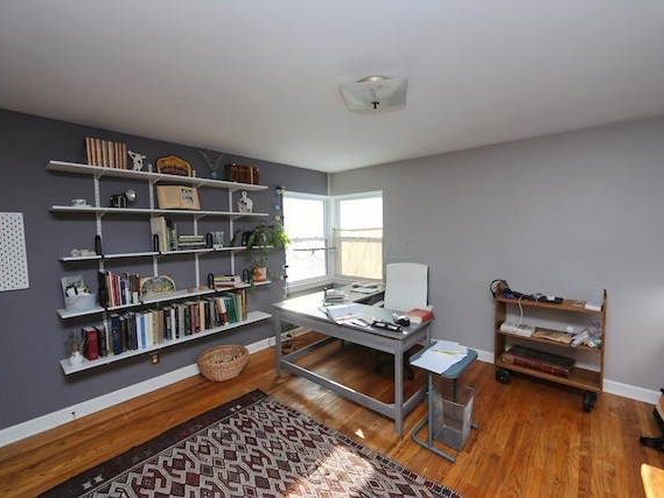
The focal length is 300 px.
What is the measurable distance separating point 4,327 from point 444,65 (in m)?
3.39

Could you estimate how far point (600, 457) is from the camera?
6.01 ft

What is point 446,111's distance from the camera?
217cm

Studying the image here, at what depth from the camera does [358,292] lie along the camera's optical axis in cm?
365

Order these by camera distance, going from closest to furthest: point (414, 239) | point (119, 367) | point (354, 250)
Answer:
point (119, 367) < point (414, 239) < point (354, 250)

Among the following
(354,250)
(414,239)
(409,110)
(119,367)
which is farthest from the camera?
(354,250)

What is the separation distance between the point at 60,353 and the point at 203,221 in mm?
1587

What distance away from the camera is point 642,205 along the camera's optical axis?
232 cm

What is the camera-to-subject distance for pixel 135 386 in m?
2.78

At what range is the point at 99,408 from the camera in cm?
259

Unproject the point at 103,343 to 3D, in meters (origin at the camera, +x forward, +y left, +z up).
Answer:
(2.48, 1.84, -0.76)

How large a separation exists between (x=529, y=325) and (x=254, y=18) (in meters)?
3.26

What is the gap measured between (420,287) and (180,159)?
2760mm

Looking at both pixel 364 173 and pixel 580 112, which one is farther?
pixel 364 173

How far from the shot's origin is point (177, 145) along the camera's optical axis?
9.92ft

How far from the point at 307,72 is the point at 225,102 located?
0.71 m

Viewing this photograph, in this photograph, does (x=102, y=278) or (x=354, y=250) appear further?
(x=354, y=250)

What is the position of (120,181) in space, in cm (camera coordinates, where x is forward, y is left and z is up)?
(268, 184, 59)

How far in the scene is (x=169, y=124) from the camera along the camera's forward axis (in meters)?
2.48

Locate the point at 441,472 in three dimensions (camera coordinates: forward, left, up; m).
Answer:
(1.80, -0.68, -1.38)

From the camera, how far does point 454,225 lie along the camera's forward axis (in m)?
3.35

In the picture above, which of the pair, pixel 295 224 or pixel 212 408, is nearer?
pixel 212 408

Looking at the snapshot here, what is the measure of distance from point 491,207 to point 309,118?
2.09 metres
